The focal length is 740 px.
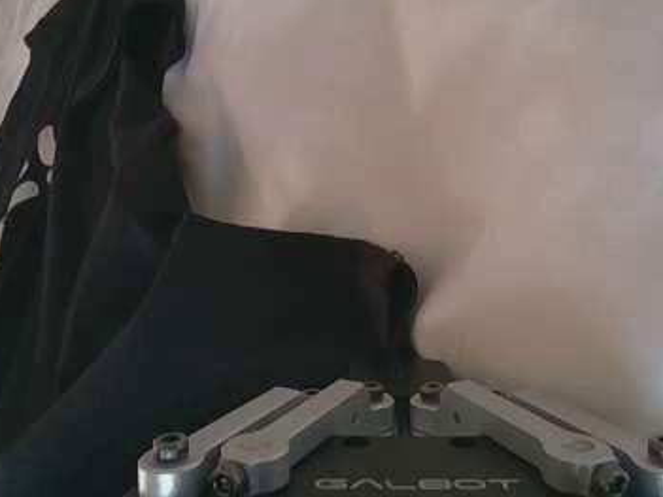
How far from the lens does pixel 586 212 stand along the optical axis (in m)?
0.162

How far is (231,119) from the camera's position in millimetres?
331

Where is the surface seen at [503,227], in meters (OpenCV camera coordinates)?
(0.042, -0.005, 0.180)

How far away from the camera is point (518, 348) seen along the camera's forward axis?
0.550ft

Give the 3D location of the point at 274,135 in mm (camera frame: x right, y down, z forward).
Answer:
(-22, -45, 293)

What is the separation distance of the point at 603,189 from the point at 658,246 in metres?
0.019

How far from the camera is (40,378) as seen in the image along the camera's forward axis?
39.2cm

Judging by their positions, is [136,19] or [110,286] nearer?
[110,286]

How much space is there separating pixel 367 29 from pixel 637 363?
6.24 inches

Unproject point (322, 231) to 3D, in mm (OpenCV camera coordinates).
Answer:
(-3, -6, 251)

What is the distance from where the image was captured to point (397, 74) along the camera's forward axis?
0.772 ft

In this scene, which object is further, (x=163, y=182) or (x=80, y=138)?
(x=80, y=138)

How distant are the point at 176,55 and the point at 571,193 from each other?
0.298m

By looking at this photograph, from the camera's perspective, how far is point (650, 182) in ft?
0.496

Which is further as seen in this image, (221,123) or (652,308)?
(221,123)

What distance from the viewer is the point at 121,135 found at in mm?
381

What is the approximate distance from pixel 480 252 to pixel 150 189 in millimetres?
197

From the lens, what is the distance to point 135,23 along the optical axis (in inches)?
16.92

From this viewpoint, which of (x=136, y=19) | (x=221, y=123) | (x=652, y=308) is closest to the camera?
(x=652, y=308)

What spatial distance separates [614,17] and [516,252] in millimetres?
61

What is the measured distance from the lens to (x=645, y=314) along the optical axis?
0.145m

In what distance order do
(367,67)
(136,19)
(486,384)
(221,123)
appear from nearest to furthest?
(486,384) < (367,67) < (221,123) < (136,19)

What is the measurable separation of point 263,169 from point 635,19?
0.163 meters
